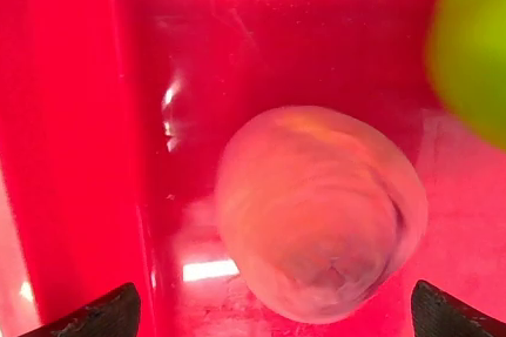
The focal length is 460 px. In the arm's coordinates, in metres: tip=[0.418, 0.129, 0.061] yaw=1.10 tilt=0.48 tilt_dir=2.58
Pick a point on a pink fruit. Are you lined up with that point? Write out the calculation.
Pink fruit: pixel (316, 228)
Going straight down, the gripper lands at: (266, 234)
Gap right in the image ≈ 0.014 m
Gap up in the image ≈ 0.022 m
Image right, in the arm's axes = (cos(yaw), sin(yaw)) = (cos(1.10), sin(1.10)) = (0.454, 0.891)
Image up, in the arm's axes = (-sin(yaw), cos(yaw)) = (-0.891, 0.454)
Move = gap right × image right + gap up × image up = 0.014 × (0.454, 0.891) + 0.022 × (-0.891, 0.454) = (-0.013, 0.022) m
Target = tip + move = (0.418, 0.129) + (-0.013, 0.022) = (0.405, 0.151) m
Distance to move = √((-0.013)² + 0.022²) = 0.026 m
Lined up (within 0.02 m)? 0.026 ≥ 0.02, so no
